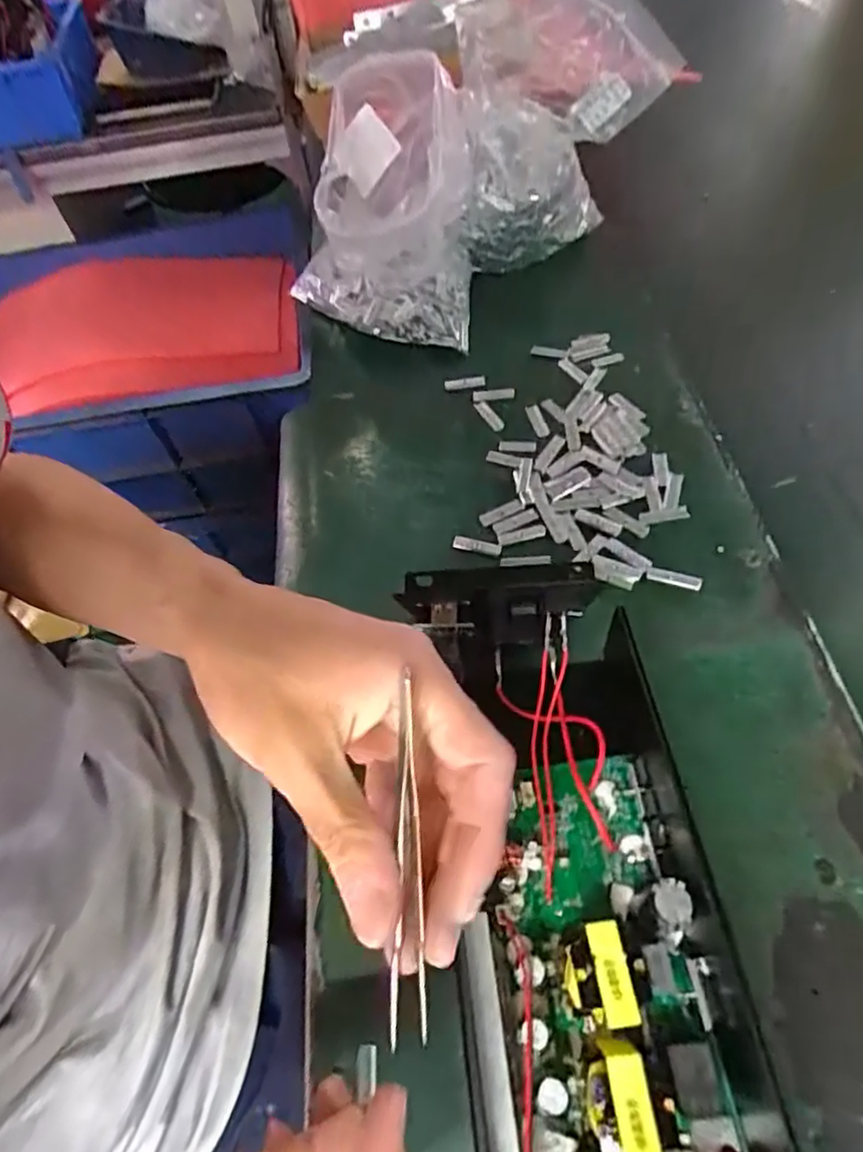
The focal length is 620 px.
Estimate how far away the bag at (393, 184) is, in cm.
47.6
